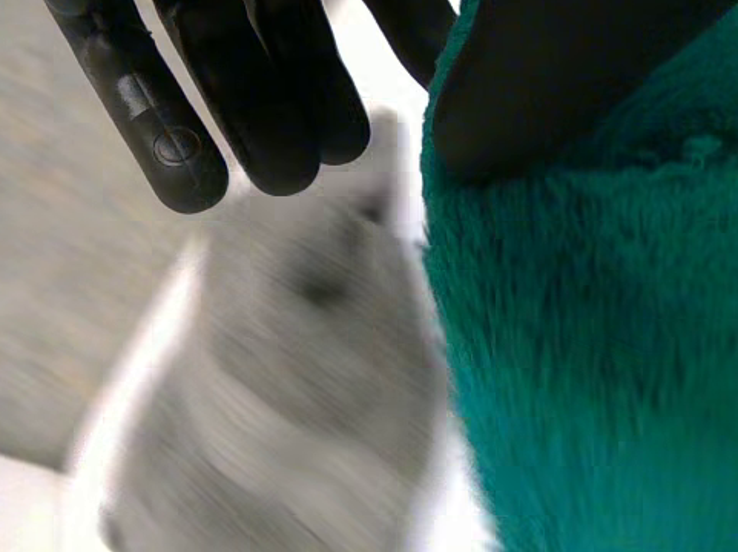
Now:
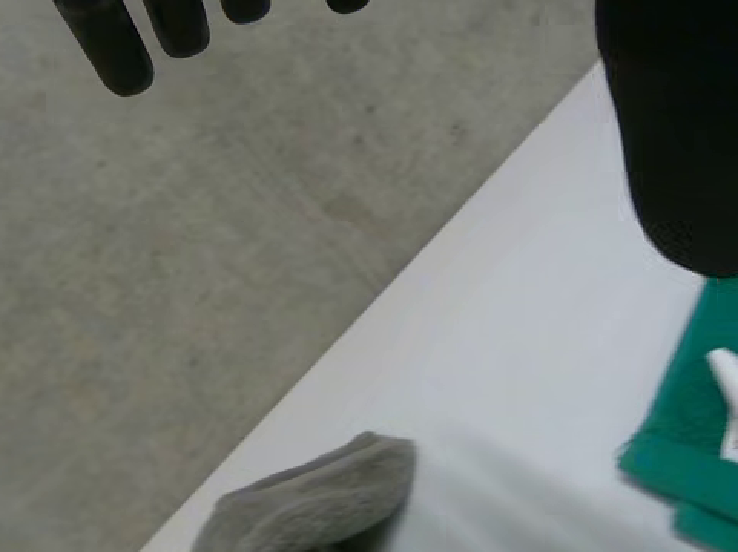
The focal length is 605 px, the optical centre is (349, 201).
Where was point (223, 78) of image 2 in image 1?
out of view
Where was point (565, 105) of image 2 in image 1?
out of view
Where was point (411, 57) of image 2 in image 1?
out of view
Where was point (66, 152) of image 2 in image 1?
out of view
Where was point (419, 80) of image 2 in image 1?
out of view
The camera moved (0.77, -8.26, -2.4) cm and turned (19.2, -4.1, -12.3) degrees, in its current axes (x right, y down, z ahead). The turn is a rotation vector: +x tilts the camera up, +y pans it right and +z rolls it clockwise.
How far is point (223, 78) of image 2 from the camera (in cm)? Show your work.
Same point in image 1: out of view, so can't triangulate
Depth ≈ 67.0 cm
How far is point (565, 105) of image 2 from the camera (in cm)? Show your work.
Same point in image 1: out of view, so can't triangulate
Depth ≈ 79.9 cm
